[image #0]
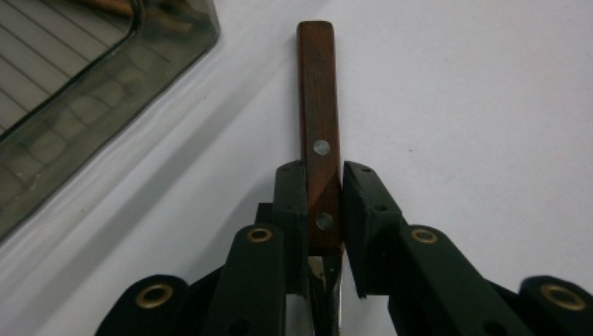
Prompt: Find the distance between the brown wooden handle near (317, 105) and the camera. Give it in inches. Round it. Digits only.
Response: 4

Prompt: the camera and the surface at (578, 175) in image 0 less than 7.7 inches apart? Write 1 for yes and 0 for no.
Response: 1

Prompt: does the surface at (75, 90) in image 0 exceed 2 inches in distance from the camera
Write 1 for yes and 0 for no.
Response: 1

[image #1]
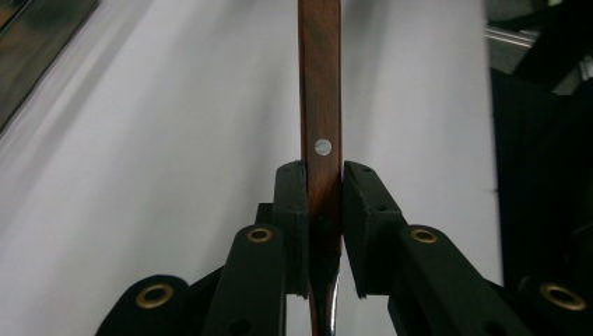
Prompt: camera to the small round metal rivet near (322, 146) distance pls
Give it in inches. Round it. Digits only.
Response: 4

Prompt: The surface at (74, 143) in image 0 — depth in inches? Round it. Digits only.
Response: 4

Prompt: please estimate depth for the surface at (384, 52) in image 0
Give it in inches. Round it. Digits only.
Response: 6

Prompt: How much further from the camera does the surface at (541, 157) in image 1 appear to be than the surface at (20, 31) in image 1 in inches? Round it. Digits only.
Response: 4

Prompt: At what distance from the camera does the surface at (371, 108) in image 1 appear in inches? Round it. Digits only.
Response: 7

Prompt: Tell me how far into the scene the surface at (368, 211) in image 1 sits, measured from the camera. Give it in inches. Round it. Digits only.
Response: 3

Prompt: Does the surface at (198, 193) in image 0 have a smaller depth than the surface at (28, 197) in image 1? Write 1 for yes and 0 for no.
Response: 1

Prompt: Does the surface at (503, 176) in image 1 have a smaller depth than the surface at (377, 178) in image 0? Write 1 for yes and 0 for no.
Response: 0

